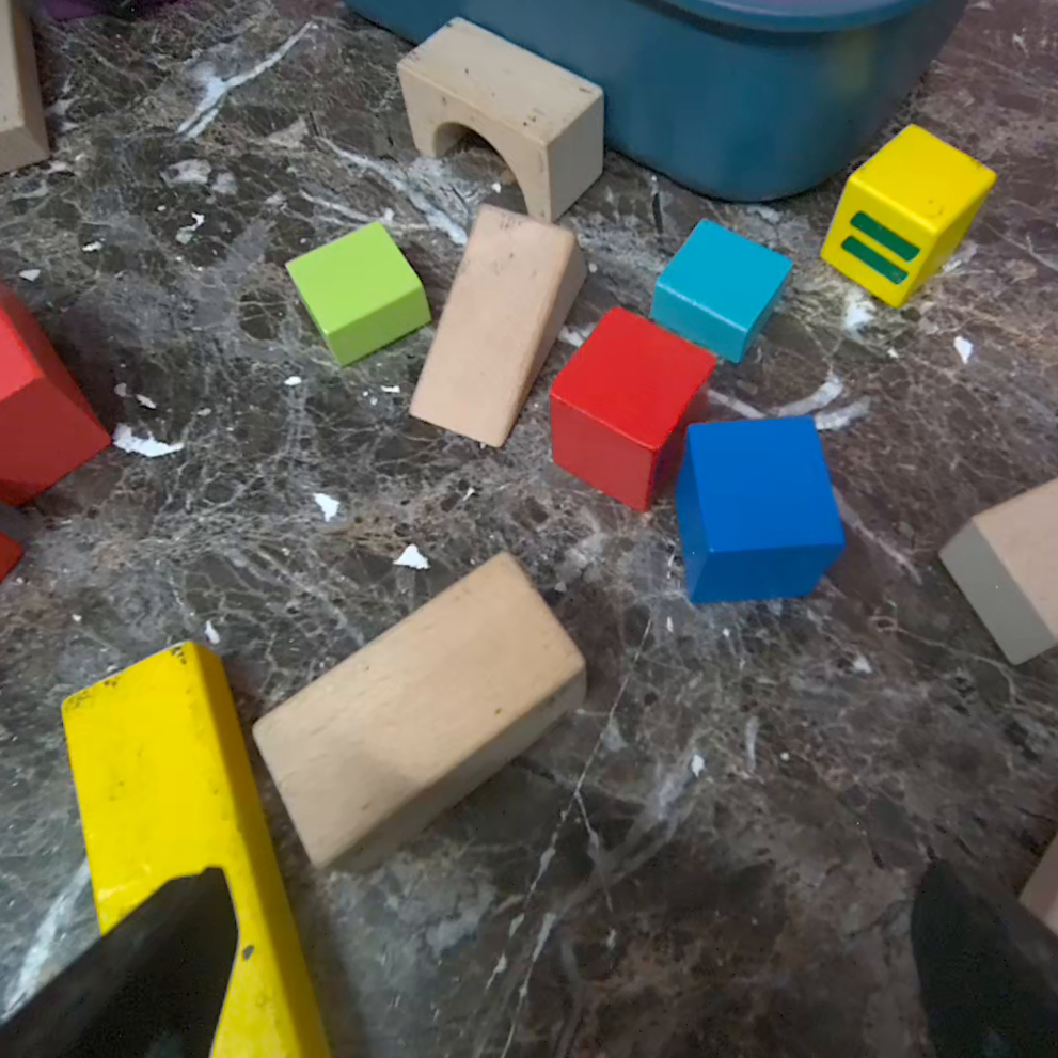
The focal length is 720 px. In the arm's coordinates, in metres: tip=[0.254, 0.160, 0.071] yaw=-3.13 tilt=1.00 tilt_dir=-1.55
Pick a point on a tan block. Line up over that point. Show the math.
Tan block: pixel (421, 710)
Where the gripper would land: (568, 931)
Offset right in the picture ≈ -0.029 m
Offset up in the picture ≈ 0.033 m
Picture right, in the arm's axes = (cos(yaw), sin(yaw)) = (cos(-3.13), sin(-3.13)) = (-1.000, -0.012)
Picture up, in the arm's axes = (-sin(yaw), cos(yaw)) = (0.012, -1.000)
Move = offset right * picture right + offset up * picture up = -0.029 * (-1.000, -0.012) + 0.033 * (0.012, -1.000) = (0.029, -0.033) m
Target = tip + move = (0.254, 0.160) + (0.029, -0.033) = (0.283, 0.127) m
Distance to move = sqrt(0.029^2 + (-0.033)^2) = 0.044 m
Lined up before moving (within 0.02 m)? 0.044 >= 0.02, so no
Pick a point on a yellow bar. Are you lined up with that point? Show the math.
Yellow bar: pixel (176, 845)
Where the gripper would land: (568, 931)
Offset right in the picture ≈ -0.078 m
Offset up in the picture ≈ 0.013 m
Picture right, in the arm's axes = (cos(yaw), sin(yaw)) = (cos(-3.13), sin(-3.13)) = (-1.000, -0.012)
Picture up, in the arm's axes = (-sin(yaw), cos(yaw)) = (0.012, -1.000)
Move = offset right * picture right + offset up * picture up = -0.078 * (-1.000, -0.012) + 0.013 * (0.012, -1.000) = (0.078, -0.012) m
Target = tip + move = (0.254, 0.160) + (0.078, -0.012) = (0.332, 0.148) m
Distance to move = sqrt(0.078^2 + (-0.012)^2) = 0.079 m
Lined up (within 0.02 m)? 0.079 >= 0.02, so no
